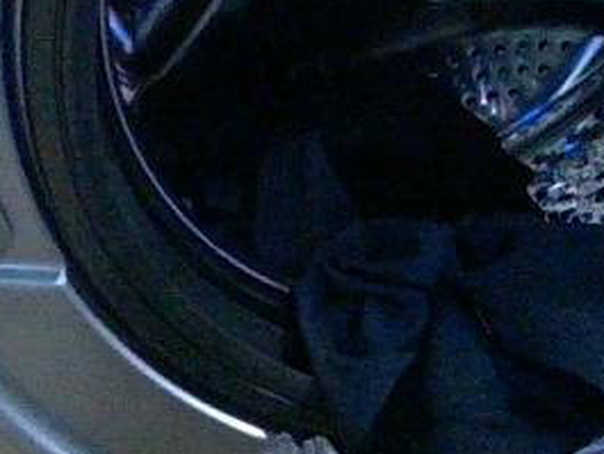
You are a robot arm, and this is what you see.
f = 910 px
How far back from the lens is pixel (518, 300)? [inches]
19.0 in.
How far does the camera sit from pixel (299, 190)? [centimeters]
50.8 cm.
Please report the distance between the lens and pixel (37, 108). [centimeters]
36.0 cm.
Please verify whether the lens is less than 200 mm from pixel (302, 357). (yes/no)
No.
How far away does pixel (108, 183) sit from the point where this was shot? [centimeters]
39.4 cm.
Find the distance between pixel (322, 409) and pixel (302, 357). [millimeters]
29 mm.
